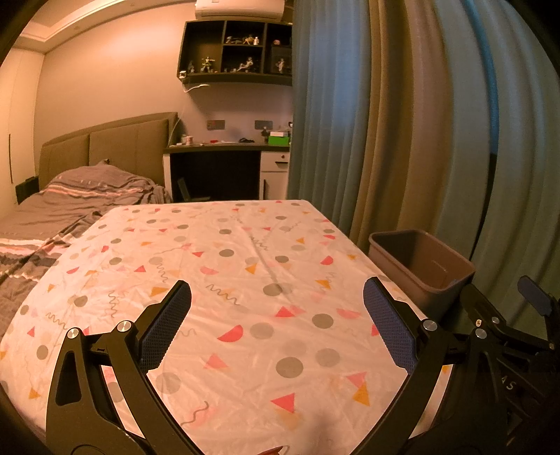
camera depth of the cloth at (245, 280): 366 mm
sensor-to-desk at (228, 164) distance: 1588 mm
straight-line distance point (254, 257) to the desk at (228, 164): 1312 mm
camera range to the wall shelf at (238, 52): 1391 mm
